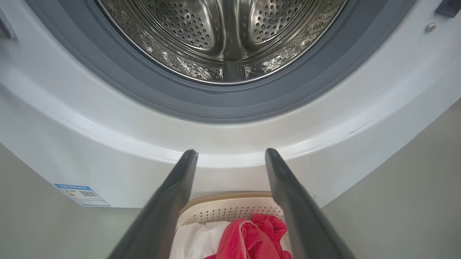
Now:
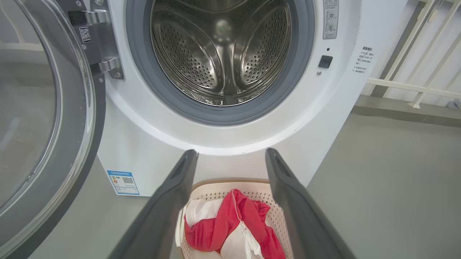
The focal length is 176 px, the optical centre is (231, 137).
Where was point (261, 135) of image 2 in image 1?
[287, 137]
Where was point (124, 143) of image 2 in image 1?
[61, 153]
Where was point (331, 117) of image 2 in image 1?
[421, 117]
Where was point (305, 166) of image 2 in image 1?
[349, 183]
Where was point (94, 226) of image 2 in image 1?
[55, 249]
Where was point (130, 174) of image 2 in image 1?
[88, 188]
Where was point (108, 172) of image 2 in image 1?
[57, 185]
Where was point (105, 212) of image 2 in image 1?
[68, 229]
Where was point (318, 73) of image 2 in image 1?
[428, 28]
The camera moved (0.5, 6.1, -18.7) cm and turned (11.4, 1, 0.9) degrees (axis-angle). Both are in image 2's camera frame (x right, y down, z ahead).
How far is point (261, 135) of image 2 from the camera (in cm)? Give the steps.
Match in image 1: (287, 137)
Lens distortion: small
With the camera's turn undone = (287, 137) rotated by (-11.4, -1, -0.9) degrees = (285, 172)
Disparity in y = 172 − 135 = 37 px
Pixels from centre = 172 − 137 = 35 px
Depth = (focal length × move down − pixels from centre × move ahead) ÷ disparity = (176 × 6.1 − 35 × (-18.7)) ÷ 37 = (1073.6 − (-654.5)) ÷ 37 = 1728.1 ÷ 37 = 46.7 cm
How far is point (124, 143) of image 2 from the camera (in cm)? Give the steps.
Match in image 1: (61, 153)
Lens distortion: too large to triangulate
Depth by eye ≈ 42.2 cm
